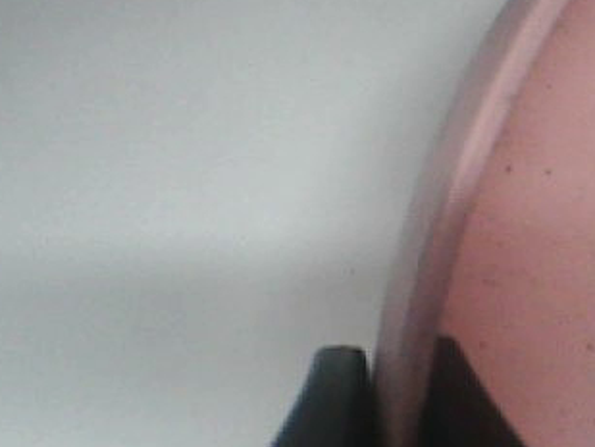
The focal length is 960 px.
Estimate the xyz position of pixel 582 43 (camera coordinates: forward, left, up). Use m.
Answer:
(0.131, -0.040, 0.025)

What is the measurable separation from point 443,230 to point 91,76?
0.328 feet

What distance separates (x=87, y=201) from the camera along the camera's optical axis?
0.185 metres

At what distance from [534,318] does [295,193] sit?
7.1 centimetres

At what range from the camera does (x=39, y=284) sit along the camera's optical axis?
18.4cm

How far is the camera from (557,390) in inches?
5.38

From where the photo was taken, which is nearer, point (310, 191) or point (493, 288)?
point (493, 288)

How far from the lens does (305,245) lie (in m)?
0.196

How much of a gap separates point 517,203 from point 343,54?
7.4 centimetres

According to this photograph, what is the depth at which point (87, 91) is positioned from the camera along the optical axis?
0.183 m

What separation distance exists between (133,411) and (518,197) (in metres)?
0.094

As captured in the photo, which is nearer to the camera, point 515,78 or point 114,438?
point 515,78

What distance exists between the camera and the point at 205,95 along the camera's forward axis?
0.188 metres

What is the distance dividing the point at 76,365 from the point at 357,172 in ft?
0.215

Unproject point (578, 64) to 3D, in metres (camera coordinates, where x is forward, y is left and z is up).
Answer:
(0.131, -0.039, 0.022)

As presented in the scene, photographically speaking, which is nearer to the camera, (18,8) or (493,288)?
(493,288)

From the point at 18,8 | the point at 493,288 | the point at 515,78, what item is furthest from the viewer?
the point at 18,8

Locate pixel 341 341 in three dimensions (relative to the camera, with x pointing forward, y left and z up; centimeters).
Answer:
(20.0, -0.9, -2.4)

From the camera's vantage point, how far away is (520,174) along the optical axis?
0.130 meters

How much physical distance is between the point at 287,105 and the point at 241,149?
1.3 cm

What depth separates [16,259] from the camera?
18.2 cm

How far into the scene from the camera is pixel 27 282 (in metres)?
0.183

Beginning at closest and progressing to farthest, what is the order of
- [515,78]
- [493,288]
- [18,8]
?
[515,78], [493,288], [18,8]
